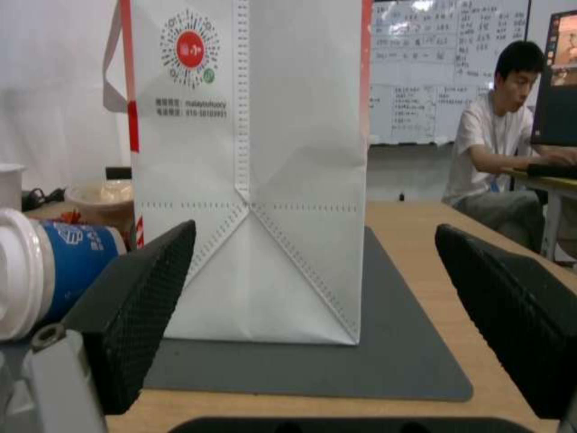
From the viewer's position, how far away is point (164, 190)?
0.807ft

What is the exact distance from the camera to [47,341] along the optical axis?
0.064 meters

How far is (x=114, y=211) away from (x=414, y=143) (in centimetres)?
250.0

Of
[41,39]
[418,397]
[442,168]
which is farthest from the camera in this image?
[442,168]

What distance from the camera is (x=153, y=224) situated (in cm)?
25.0

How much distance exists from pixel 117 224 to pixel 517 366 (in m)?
0.494

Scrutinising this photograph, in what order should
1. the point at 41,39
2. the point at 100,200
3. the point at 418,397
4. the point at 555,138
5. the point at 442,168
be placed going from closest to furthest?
the point at 418,397 < the point at 100,200 < the point at 41,39 < the point at 555,138 < the point at 442,168

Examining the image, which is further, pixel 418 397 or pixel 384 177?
pixel 384 177

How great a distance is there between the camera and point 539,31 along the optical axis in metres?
2.312

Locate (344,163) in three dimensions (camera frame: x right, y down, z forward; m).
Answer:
(0.042, -0.032, 0.232)

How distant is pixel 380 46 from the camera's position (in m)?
2.362

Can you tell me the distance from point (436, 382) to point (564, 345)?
6.68 inches

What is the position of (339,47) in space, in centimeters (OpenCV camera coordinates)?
(3.6, -9.6, 21.9)

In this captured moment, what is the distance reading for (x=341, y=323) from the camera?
9.88 inches

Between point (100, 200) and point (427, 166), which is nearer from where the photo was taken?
point (100, 200)

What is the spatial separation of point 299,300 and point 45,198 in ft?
2.714

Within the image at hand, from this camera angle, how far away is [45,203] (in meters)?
0.755

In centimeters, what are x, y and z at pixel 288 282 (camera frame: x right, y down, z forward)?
(-0.2, 4.2, 25.2)

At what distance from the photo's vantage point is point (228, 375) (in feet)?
0.737

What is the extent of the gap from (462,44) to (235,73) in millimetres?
2716

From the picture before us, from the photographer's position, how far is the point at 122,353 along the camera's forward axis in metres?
0.072

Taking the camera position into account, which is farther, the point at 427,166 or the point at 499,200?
the point at 427,166

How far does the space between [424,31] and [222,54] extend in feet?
8.485
